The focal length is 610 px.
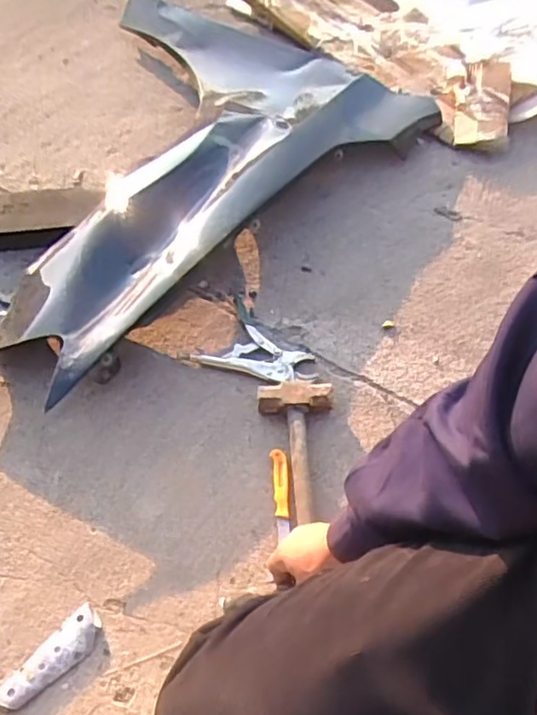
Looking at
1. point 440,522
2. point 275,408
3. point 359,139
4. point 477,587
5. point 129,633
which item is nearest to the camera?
point 477,587

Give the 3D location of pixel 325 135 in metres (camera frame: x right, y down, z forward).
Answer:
(0.102, -0.396, 1.139)

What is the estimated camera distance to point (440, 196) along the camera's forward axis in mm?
1188

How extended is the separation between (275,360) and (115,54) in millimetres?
951

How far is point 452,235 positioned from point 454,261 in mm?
58

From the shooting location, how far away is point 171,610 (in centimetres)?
75.3

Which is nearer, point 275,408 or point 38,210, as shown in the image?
point 275,408

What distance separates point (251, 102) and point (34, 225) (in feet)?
1.550

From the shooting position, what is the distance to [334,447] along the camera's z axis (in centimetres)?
88.7

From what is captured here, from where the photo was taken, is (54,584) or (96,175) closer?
(54,584)

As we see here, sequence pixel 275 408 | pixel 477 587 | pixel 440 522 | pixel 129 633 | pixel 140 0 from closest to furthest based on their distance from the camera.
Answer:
pixel 477 587 < pixel 440 522 < pixel 129 633 < pixel 275 408 < pixel 140 0

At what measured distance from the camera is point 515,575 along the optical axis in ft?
1.373

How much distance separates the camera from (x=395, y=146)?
1.241 metres

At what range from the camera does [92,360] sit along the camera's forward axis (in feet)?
2.891

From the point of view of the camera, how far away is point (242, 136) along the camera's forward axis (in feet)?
3.806

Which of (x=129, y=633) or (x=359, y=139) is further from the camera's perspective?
(x=359, y=139)

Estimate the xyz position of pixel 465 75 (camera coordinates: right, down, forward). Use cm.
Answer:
(40.7, -57.5, 131.2)

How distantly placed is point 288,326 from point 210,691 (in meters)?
0.674

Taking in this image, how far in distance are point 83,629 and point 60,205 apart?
27.43 inches

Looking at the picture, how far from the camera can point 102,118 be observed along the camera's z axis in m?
1.333

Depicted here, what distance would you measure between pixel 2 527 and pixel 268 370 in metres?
0.444

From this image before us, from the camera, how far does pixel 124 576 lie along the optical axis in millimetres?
775

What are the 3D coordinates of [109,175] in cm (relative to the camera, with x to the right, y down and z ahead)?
(-31.1, -35.1, 122.3)
